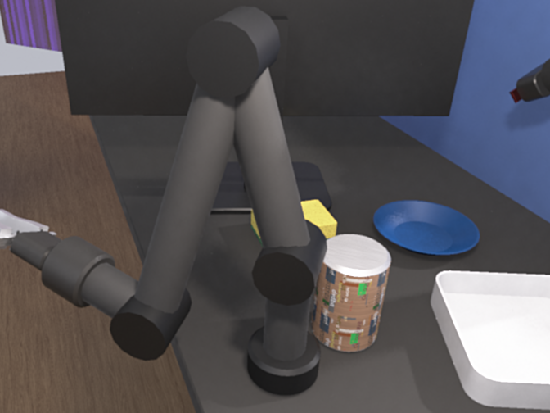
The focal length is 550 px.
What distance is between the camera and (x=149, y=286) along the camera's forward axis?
1.593 ft

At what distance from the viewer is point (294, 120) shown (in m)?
1.207

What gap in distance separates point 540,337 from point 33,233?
1.869 feet

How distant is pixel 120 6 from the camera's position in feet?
2.475

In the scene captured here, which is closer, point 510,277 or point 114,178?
point 510,277

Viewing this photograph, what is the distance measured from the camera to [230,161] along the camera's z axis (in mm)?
1013

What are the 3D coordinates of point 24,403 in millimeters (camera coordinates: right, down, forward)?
(-742, 583, 1587)

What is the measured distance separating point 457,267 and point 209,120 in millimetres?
468

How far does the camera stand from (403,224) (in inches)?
33.09

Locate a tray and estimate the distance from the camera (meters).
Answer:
(523, 340), 0.636 meters

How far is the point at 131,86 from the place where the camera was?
2.664 feet

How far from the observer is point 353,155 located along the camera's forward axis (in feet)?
3.476

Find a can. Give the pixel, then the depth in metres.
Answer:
(350, 292), 0.562 metres

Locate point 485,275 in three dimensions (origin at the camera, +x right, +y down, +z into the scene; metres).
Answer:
(0.256, 0.084, 0.689)

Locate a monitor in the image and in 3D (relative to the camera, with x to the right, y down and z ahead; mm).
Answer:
(306, 74), at (47, -198, 830)

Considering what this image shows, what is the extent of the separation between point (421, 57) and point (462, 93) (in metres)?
0.701

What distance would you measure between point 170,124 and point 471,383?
804 mm

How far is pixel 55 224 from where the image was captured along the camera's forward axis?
2.431 m

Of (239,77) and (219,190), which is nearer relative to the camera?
(239,77)

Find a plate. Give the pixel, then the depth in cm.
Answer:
(426, 227), 83.6 cm

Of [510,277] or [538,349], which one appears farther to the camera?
[510,277]
